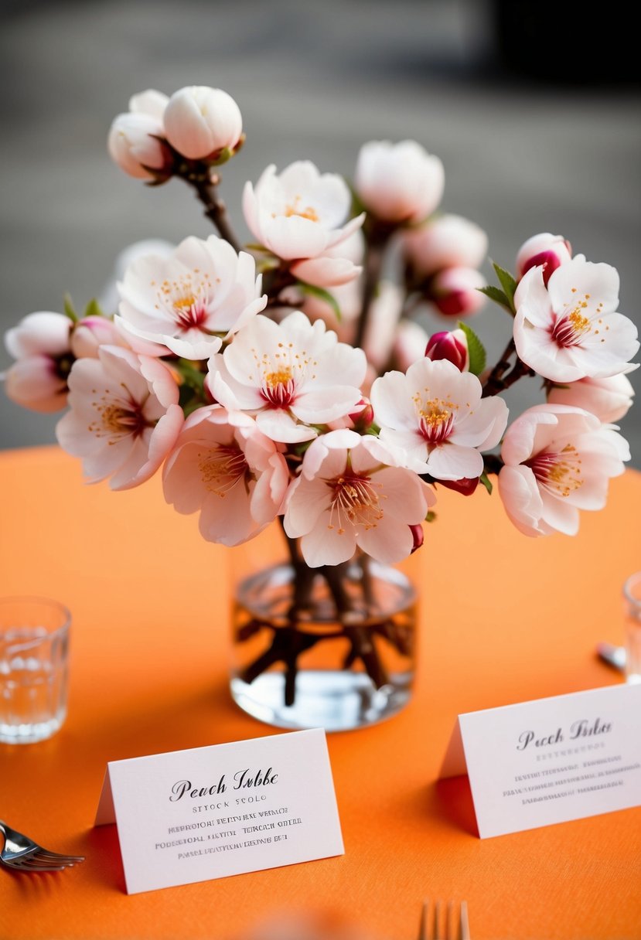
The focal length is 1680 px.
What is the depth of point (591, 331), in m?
0.639
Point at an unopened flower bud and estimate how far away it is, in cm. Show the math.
Position in the image: (398, 181)
Opposite edges: (357, 161), (440, 199)
Apparent size = √((440 − 357)² + (199 − 161)²) = 91 px
Actual size ≈ 4.2 cm
Distance = focal length × actual size / apparent size = 1680 × 4.2 / 91 = 77.5 cm
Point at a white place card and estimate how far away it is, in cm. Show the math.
Position in the image: (222, 809)
Opposite edges: (96, 825), (332, 792)
Apparent size = √((332 − 96)² + (825 − 792)²) = 238 px
Actual size ≈ 9.4 cm
Distance = focal length × actual size / apparent size = 1680 × 9.4 / 238 = 66.4 cm
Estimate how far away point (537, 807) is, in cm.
68.3
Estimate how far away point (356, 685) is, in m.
0.745
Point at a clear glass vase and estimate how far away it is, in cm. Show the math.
Position in the image: (322, 643)
Opposite edges: (234, 654), (414, 631)
Apparent size = √((414 − 234)² + (654 − 631)²) = 181 px
Actual size ≈ 8.0 cm
Distance = focal length × actual size / apparent size = 1680 × 8.0 / 181 = 74.3 cm
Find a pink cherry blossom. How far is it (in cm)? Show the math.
Position in the image: (287, 376)
Opposite edges: (209, 370), (362, 379)
Apparent size = √((362 − 209)² + (379 − 370)²) = 153 px
Actual size ≈ 5.7 cm
Distance = focal length × actual size / apparent size = 1680 × 5.7 / 153 = 62.6 cm
